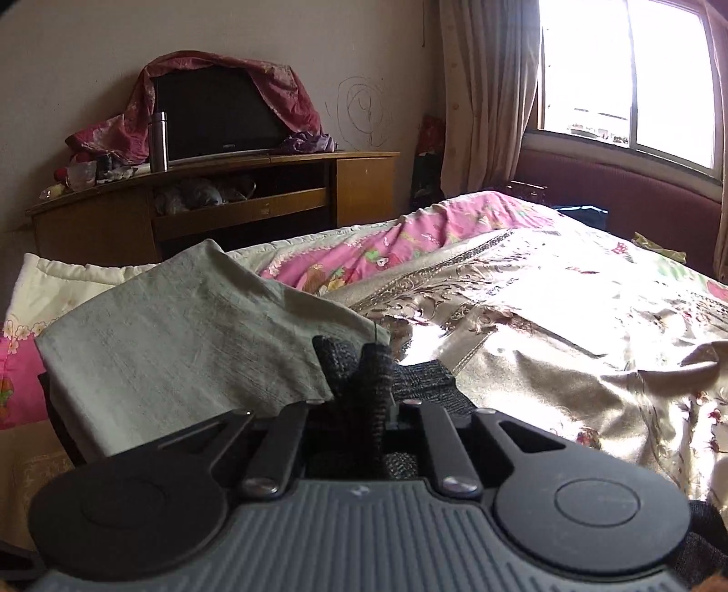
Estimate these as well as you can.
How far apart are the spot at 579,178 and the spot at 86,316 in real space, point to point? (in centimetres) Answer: 215.1 centimeters
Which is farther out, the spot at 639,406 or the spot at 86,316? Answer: The spot at 639,406
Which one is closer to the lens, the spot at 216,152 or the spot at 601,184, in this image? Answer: The spot at 216,152
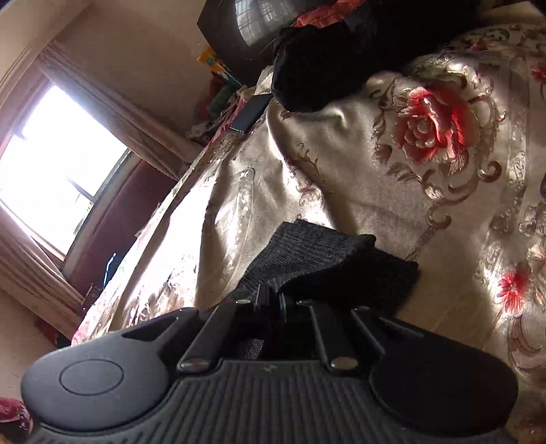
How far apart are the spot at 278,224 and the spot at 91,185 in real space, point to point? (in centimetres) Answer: 241.1 centimeters
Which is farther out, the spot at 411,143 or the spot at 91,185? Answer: The spot at 91,185
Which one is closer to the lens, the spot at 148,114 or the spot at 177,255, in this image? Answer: The spot at 177,255
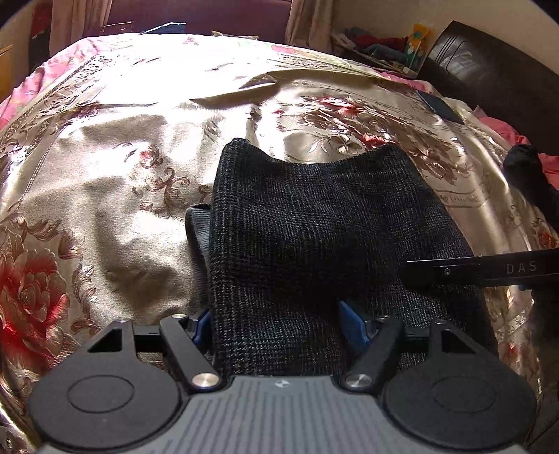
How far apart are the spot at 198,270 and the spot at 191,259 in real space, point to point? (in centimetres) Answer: 0.9 centimeters
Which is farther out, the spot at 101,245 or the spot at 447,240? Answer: The spot at 447,240
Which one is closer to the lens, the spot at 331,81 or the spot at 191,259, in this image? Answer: The spot at 191,259
